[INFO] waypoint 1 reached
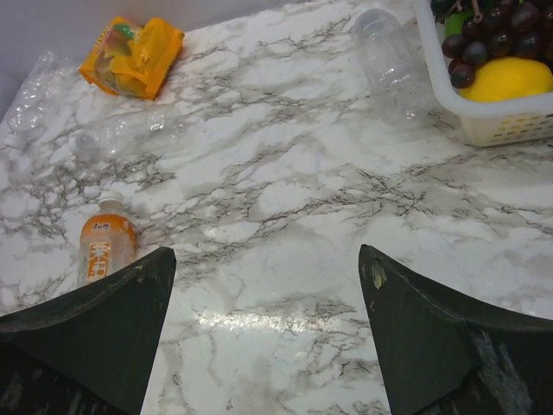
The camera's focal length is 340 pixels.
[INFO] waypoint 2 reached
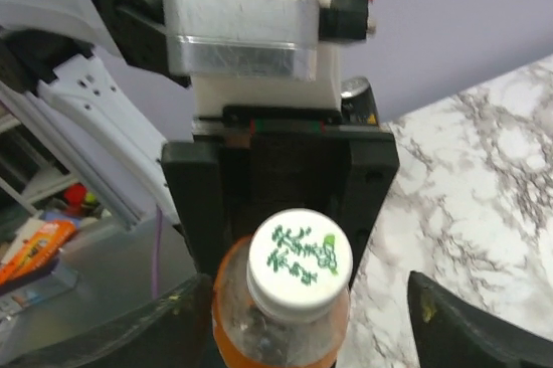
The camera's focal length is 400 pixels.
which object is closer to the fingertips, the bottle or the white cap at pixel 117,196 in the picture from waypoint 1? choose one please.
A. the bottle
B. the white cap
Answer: A. the bottle
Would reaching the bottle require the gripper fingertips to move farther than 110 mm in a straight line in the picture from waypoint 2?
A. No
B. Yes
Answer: A. No
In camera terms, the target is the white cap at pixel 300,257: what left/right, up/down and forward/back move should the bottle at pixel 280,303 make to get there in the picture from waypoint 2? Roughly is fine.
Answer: 5 mm right, 12 mm up, 4 mm forward
